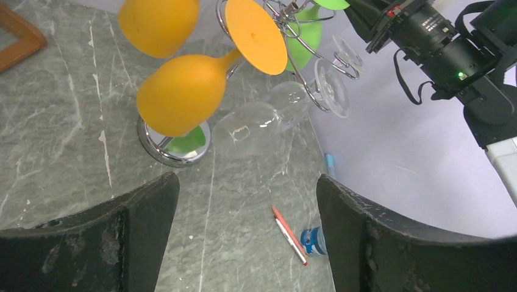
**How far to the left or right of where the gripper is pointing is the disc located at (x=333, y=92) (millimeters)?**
Maybe 87 mm to the right.

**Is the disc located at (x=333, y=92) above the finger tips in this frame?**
Yes.

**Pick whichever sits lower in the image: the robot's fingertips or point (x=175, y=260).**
In the image, point (x=175, y=260) appears lower than the robot's fingertips.

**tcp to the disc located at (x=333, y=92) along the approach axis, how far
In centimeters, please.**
14.8 cm in the pointing direction.

